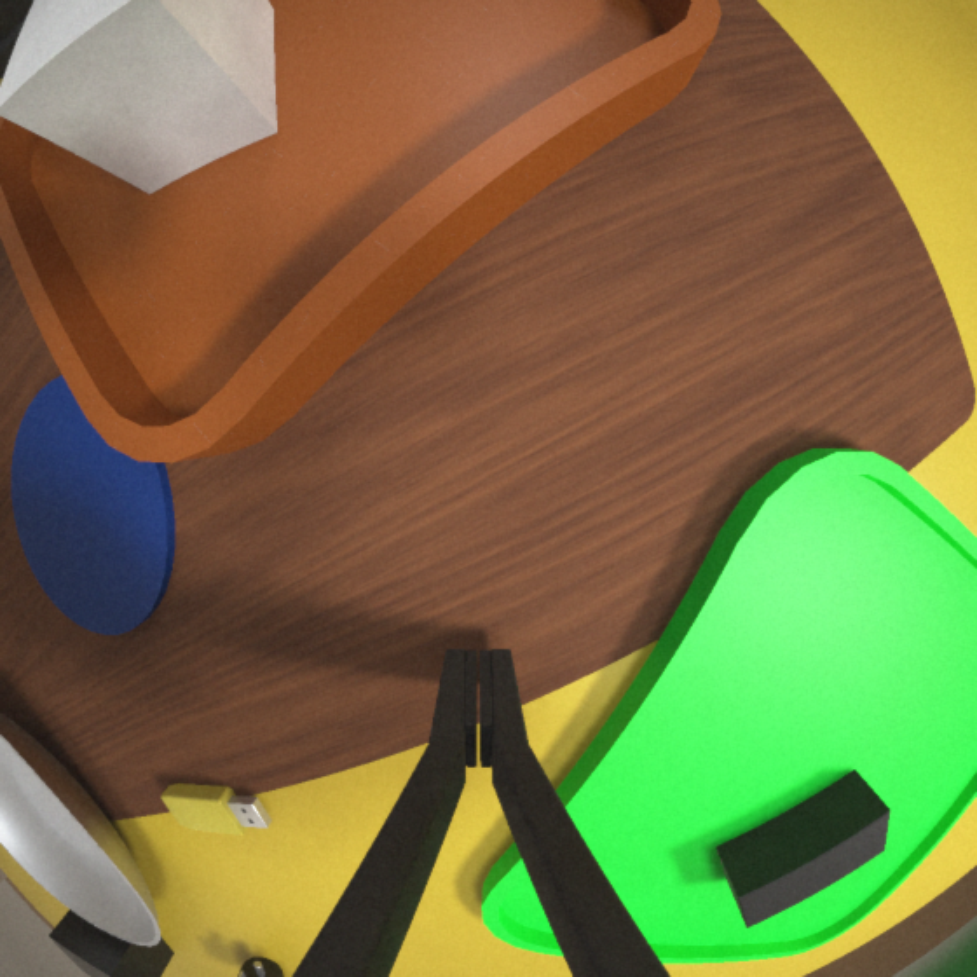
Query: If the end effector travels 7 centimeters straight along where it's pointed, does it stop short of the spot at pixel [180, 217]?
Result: no
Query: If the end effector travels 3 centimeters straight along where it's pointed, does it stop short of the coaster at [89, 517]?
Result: no
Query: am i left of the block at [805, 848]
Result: yes
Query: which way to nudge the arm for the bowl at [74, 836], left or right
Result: left
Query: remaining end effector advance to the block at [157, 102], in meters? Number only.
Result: 0.007
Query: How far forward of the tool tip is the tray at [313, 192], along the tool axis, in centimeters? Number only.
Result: 3.3
